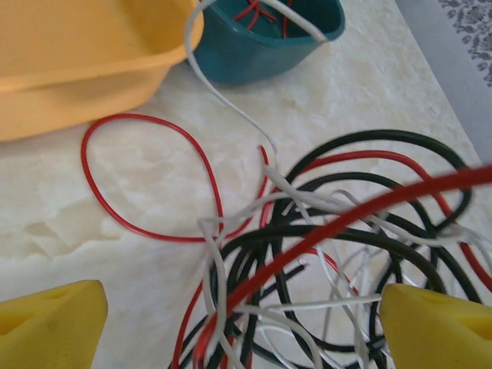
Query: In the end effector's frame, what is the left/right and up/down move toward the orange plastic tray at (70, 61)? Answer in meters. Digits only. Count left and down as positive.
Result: (0.112, -0.060)
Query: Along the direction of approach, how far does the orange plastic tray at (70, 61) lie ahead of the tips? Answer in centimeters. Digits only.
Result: 13.8
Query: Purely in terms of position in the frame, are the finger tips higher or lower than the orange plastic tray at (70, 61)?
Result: lower
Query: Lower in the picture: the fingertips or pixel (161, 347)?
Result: pixel (161, 347)
